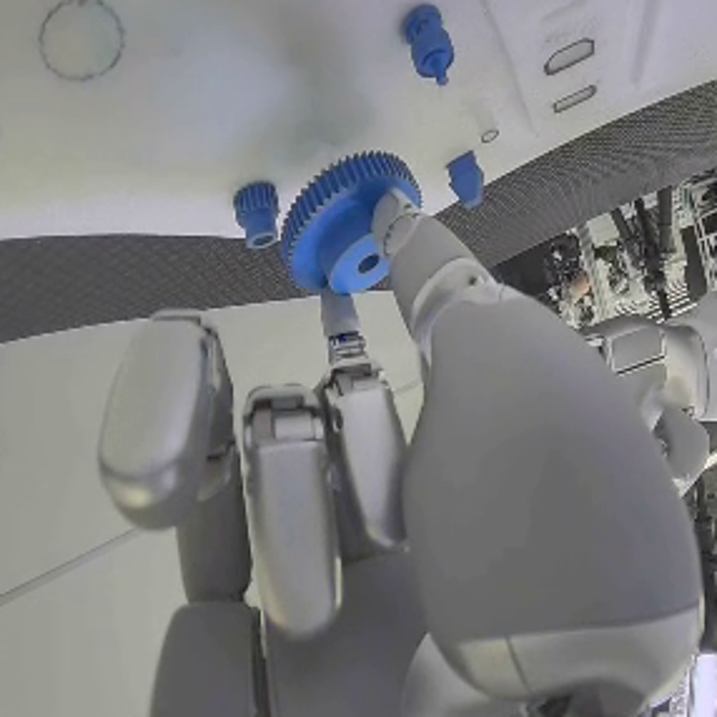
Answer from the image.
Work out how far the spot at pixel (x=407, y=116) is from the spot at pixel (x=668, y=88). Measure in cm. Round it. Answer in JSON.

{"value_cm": 18}

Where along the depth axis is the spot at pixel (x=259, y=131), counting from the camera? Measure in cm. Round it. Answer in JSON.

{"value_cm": 12}

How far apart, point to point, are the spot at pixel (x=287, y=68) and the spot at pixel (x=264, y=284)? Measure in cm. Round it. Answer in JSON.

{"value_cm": 22}

